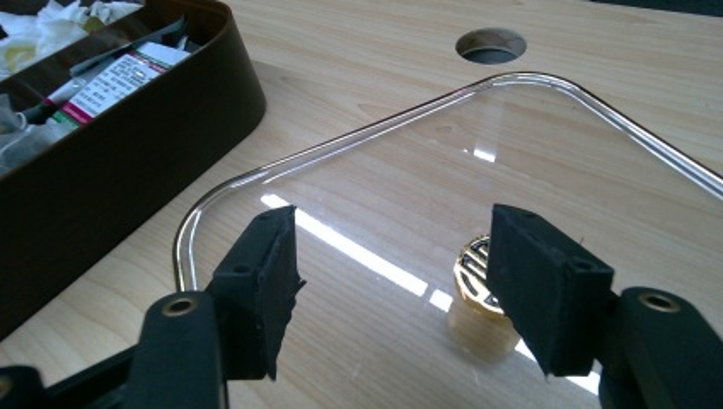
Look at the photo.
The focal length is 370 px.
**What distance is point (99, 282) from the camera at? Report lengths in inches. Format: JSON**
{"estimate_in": 7.6}

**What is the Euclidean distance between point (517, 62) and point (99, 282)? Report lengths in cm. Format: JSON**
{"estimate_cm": 28.9}

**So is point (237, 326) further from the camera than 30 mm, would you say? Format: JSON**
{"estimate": true}

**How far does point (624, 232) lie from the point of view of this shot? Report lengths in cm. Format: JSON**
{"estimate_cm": 16.7}

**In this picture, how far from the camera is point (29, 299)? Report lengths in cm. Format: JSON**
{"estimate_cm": 17.9}

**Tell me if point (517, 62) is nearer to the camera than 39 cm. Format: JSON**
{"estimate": true}

